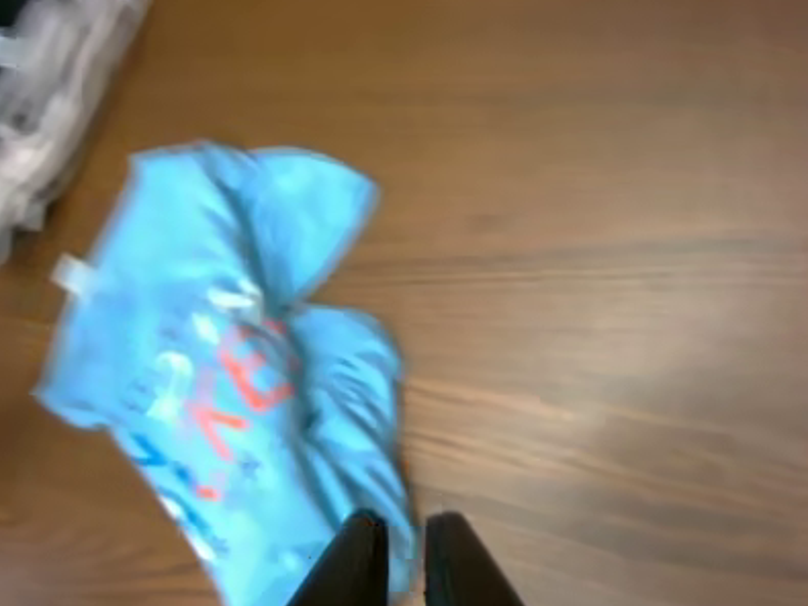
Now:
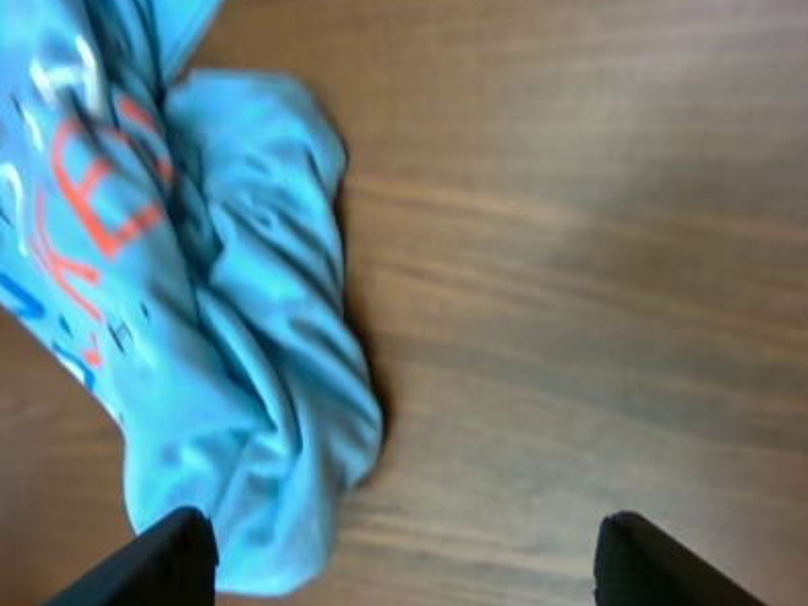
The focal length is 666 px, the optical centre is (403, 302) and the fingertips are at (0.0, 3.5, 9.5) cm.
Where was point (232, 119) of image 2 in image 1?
[331, 335]
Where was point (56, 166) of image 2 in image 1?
[222, 355]
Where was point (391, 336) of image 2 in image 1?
[422, 487]
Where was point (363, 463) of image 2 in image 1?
[402, 574]
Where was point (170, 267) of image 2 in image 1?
[294, 422]
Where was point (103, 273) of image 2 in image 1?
[249, 422]
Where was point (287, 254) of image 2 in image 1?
[364, 423]
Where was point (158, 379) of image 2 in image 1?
[278, 496]
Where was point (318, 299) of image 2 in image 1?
[381, 455]
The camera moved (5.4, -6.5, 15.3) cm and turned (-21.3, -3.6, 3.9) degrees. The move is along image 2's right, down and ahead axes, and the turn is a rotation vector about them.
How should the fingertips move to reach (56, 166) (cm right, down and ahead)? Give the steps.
Match in image 1: (222, 355)
Lens distortion: small
Corrected for the turn = (222, 355) rotated by (21.3, 3.6, -3.9) degrees = (256, 114)
Parallax in x = 256 - 56 = 200 px
Pixels from centre = 256 - 403 = -147 px
Depth = (focal length · move right - pixels from centre · move ahead) / parallax = (666 · 5.4 - (-147) · 15.3) / 200 = (3596.4 - (-2249.1)) / 200 = 5845.5 / 200 = 29.2 cm
Right of the camera = (x - centre x) · depth / focal length = (56 - 403) · 29.2 / 666 = -15.2 cm
Down from the camera = (y - centre y) · depth / focal length = (166 - 302) · 29.2 / 666 = -6.0 cm
Offset = (right, down, depth) - fingertips = (-15.2, -6.0, 29.2) - (0.0, 3.5, 9.5) = (-15.2, -9.5, 19.7) cm
Would closing now pinch that exact spot? no
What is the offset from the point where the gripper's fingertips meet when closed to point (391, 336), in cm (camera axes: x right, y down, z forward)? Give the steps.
Match in image 1: (422, 487)
Lens distortion: small
Corrected for the turn = (422, 487) rotated by (21.3, 3.6, -3.9) degrees = (467, 232)
Parallax in y = 232 - 336 = -104 px
Pixels from centre = 232 - 302 = -70 px
Depth = (focal length · move down - pixels from centre · move ahead) / parallax = (666 · (-6.5) - (-70) · 15.3) / (-104) = (-4329 - (-1071)) / (-104) = -3258 / (-104) = 31.3 cm
Right of the camera = (x - centre x) · depth / focal length = (391 - 403) · 31.3 / 666 = -0.6 cm
Down from the camera = (y - centre y) · depth / focal length = (336 - 302) · 31.3 / 666 = 1.6 cm
Offset = (right, down, depth) - fingertips = (-0.6, 1.6, 31.3) - (0.0, 3.5, 9.5) = (-0.6, -1.9, 21.8) cm
Would closing now pinch that exact spot? no
